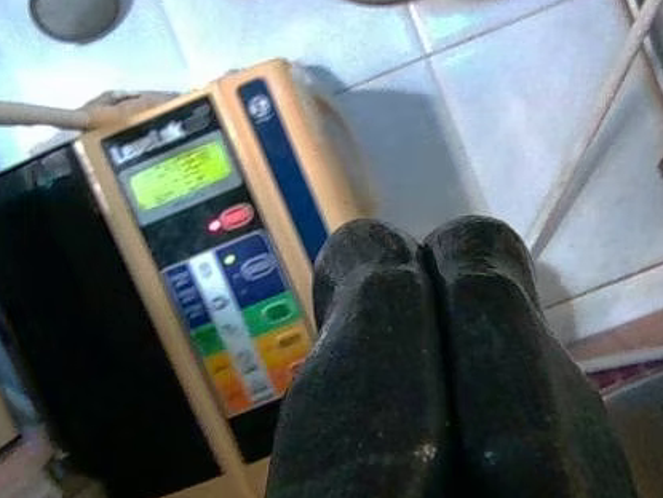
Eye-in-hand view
* **more distant: point (486, 281) or point (628, 284):** point (628, 284)
* **camera depth of point (502, 403):** 0.061 m
* **point (628, 284) distance from point (502, 403):** 0.526 m
* **lens-to-point (369, 345) distance:** 0.065 m
* **depth at point (93, 235):** 0.395 m
* **how much farther point (11, 351) is than point (441, 320):** 0.344 m
